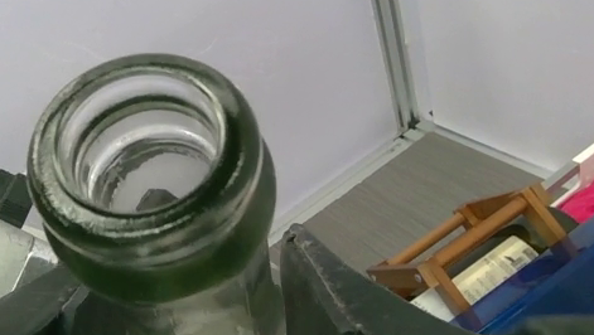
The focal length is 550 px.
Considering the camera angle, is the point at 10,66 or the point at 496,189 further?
the point at 496,189

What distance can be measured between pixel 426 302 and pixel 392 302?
411 mm

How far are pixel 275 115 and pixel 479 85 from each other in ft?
1.011

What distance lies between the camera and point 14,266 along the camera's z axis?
0.477 feet

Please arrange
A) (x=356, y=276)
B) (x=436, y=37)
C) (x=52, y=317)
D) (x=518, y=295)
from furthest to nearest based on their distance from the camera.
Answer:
1. (x=436, y=37)
2. (x=518, y=295)
3. (x=356, y=276)
4. (x=52, y=317)

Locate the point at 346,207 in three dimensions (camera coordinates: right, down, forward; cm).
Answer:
(7.3, 6.2, 87.6)

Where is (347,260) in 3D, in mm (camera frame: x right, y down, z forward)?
(68, 131, 791)

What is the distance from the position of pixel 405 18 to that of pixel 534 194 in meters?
0.496

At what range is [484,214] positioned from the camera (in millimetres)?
567

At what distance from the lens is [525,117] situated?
0.831 metres

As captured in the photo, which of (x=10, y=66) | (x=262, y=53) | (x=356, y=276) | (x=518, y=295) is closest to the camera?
(x=356, y=276)

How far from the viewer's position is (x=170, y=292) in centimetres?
9.1

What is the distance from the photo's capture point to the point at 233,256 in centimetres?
9.3

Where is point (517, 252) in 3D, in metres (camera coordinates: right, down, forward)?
(0.188, 0.074, 0.503)

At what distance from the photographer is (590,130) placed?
753mm

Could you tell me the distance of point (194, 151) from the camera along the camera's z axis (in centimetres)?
10.2

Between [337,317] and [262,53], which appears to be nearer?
[337,317]

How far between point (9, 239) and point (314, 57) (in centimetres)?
75.8

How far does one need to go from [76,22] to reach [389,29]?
0.502 meters

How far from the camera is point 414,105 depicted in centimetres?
100.7

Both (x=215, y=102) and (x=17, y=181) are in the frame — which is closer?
(x=215, y=102)

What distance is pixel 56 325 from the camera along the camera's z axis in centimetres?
7.7

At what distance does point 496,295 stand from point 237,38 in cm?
50.3
